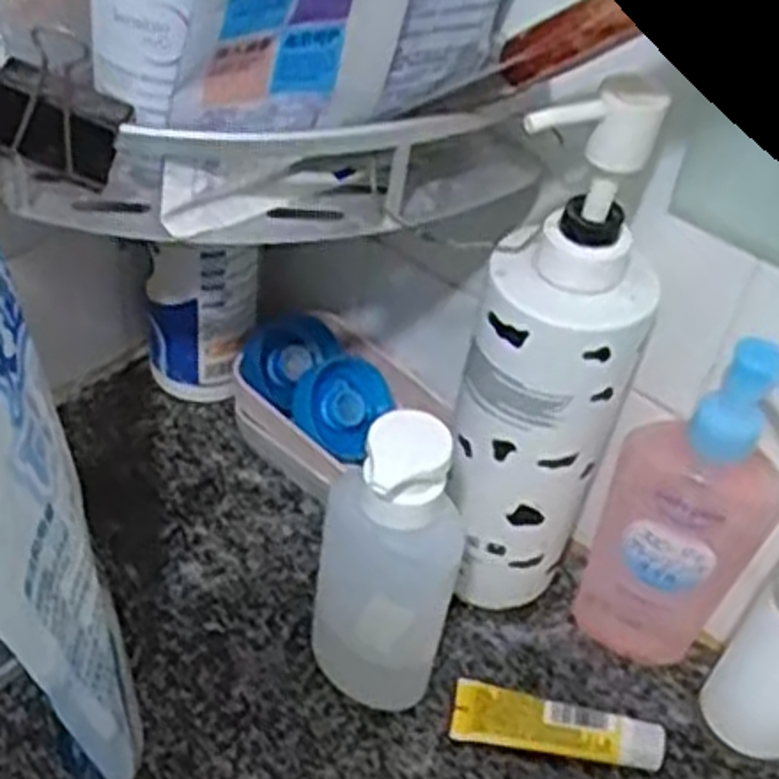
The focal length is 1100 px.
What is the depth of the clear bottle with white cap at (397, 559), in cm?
48.3
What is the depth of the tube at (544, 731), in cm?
51.3
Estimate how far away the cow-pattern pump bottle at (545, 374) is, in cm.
49.0
